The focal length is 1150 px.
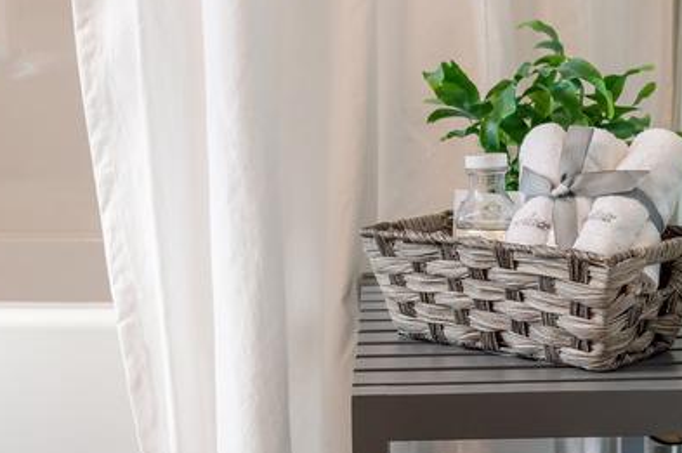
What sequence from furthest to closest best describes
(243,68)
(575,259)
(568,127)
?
(243,68), (568,127), (575,259)

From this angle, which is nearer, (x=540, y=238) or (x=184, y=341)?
(x=540, y=238)

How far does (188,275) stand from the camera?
1569 mm

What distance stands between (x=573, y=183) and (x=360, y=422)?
1.06ft

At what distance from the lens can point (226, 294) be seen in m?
1.49

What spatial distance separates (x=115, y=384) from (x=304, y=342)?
0.29 meters

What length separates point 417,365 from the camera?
3.76 ft

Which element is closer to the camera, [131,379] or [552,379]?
[552,379]

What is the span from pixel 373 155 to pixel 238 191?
0.72 feet

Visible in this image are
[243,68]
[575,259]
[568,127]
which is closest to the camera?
[575,259]

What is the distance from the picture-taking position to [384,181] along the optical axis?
161 cm

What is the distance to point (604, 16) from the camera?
5.22 feet

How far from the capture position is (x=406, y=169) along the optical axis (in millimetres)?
1597

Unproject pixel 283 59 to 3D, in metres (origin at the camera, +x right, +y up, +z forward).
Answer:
(-0.08, 0.23, 1.56)

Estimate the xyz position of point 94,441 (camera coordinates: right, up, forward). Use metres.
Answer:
(-0.36, -0.31, 1.69)

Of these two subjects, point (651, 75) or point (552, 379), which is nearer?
point (552, 379)

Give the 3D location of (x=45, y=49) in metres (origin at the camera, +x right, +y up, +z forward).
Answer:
(-0.67, 0.40, 2.65)

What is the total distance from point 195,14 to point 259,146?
0.21 m

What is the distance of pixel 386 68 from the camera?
1595 mm

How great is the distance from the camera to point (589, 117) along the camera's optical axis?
129 cm

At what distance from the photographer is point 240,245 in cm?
149

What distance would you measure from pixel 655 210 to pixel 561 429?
0.83 feet

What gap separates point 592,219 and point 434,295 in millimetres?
187
